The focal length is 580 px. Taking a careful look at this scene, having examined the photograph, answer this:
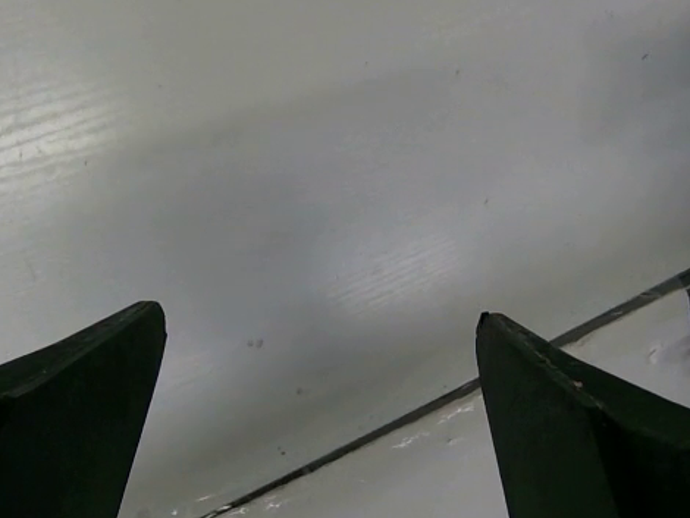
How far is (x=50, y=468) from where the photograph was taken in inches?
3.70

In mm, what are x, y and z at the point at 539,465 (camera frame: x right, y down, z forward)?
(35, 37, 103)

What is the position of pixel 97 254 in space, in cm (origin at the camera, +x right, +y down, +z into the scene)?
(-12.1, -0.2, 28.0)

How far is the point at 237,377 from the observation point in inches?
12.47

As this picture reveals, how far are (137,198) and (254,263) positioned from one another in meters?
0.069

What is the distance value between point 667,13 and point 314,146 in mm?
271

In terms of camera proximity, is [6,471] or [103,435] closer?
[6,471]

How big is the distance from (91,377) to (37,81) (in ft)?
0.669

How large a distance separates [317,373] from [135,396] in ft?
0.684

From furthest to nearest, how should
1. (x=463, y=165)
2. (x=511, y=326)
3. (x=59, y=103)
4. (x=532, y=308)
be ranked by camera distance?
1. (x=532, y=308)
2. (x=463, y=165)
3. (x=59, y=103)
4. (x=511, y=326)

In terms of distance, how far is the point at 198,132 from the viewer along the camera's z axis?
0.289 meters

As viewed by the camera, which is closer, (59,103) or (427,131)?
(59,103)

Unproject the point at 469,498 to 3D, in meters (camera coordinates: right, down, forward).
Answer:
(0.083, 0.161, 0.387)

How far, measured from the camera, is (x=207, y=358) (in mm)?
309

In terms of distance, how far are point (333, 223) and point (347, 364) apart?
0.276 feet

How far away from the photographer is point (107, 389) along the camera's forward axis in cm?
11.6

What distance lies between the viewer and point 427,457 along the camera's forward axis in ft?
1.211

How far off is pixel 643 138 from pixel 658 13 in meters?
0.083

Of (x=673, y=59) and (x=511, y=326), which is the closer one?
(x=511, y=326)

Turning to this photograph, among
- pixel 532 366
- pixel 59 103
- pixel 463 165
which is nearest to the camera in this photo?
pixel 532 366

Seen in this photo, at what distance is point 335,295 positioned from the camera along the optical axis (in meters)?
0.331

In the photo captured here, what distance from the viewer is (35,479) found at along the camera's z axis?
90 millimetres

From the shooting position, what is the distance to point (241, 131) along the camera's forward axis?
29.7 centimetres
